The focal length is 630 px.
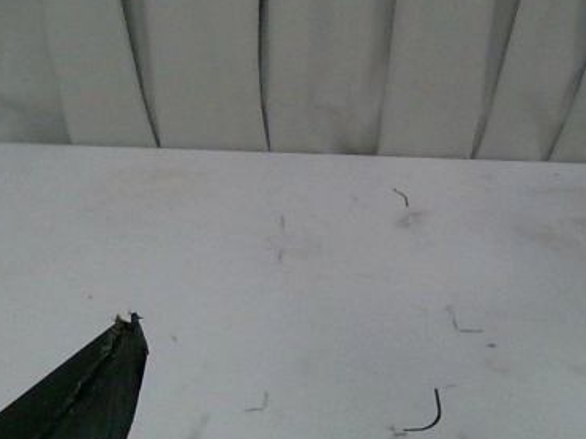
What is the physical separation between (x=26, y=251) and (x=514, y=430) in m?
0.412

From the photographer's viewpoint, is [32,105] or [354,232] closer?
[354,232]

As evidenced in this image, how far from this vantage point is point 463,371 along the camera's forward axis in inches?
16.88

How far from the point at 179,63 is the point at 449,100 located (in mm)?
273

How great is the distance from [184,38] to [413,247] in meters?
0.295

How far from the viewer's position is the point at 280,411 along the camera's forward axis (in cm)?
40.4

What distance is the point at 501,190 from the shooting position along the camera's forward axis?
0.633 meters

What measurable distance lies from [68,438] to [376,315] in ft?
1.350

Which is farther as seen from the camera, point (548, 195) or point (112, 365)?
point (548, 195)

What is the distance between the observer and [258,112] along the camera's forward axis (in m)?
0.663

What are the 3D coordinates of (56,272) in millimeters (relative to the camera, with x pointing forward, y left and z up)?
(527, 192, -43)

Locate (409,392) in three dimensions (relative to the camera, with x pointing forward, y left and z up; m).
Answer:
(0.415, -0.077, -0.114)

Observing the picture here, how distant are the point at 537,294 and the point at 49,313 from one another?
379 millimetres

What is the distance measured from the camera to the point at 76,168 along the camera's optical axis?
673mm

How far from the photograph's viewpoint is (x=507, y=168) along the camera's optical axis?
2.214ft

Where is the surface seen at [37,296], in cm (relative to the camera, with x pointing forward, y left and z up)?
(50.3, 19.7, -5.9)

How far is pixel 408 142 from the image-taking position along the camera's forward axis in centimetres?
67.0

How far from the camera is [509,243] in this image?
0.556 meters

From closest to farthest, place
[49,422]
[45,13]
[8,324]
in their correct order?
[49,422]
[8,324]
[45,13]

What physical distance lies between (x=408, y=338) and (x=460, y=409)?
0.070 meters

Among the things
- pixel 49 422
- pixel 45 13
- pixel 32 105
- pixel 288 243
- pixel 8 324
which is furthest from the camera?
pixel 32 105

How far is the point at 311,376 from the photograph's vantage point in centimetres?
42.8

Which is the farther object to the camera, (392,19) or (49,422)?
(392,19)
